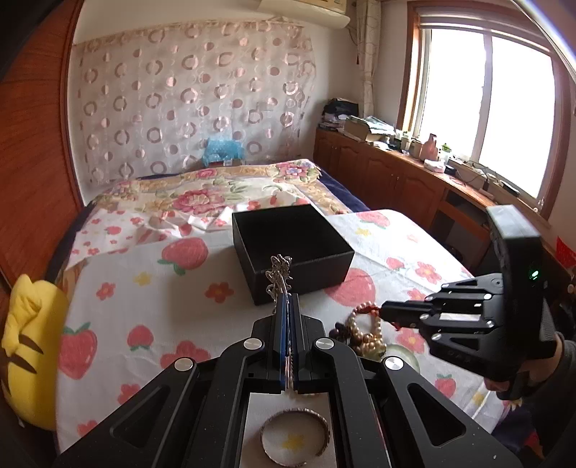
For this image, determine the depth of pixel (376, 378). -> Estimated at 63 millimetres.
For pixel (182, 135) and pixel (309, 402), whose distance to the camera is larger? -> I'd go with pixel (182, 135).
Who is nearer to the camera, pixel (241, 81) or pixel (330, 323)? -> Pixel (330, 323), by the look of it.
